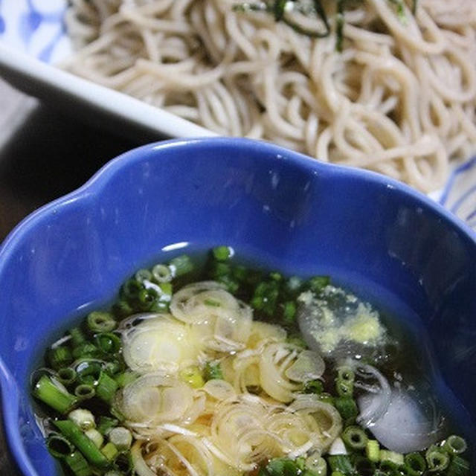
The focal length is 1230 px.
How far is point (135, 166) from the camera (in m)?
0.28
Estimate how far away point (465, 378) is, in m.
0.28
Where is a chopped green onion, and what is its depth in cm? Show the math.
Location: (82, 442)
Edge pixels: (54, 420), (106, 465)
Apparent size = √((106 − 54)² + (465 − 420)²) = 69 px
True size ≈ 1.4 cm
Distance from the camera = focal length × true size / apparent size = 1230 × 1.4 / 69 = 25.0 cm
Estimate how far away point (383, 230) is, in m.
0.29
